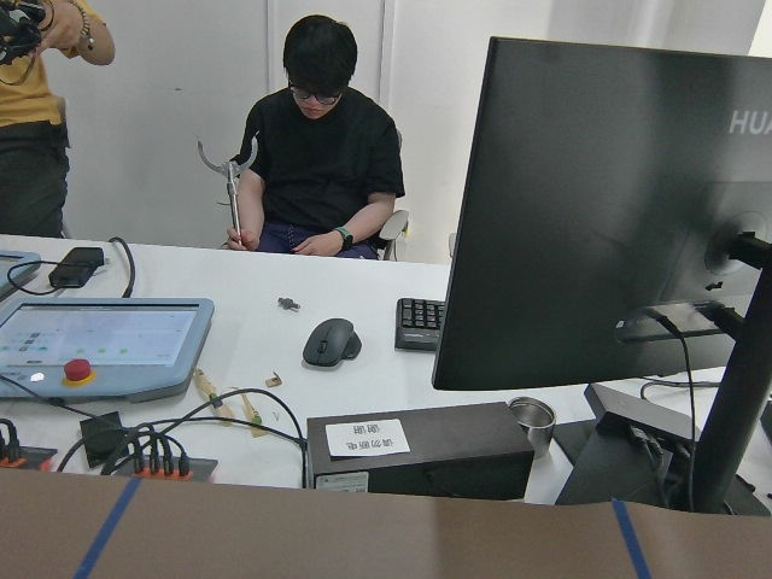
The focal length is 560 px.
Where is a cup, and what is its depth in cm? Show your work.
Pixel: (534, 415)
Edge pixels: (525, 397), (549, 444)
Size in pixels = √((549 - 525)² + (444 - 397)²) = 53 px
Actual size ≈ 6.2 cm
Distance from the camera = focal length · actual size / size in pixels = 560 · 6.2 / 53 = 65.5 cm
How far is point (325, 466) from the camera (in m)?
0.532
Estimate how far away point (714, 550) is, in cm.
42.9
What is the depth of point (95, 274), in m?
0.982
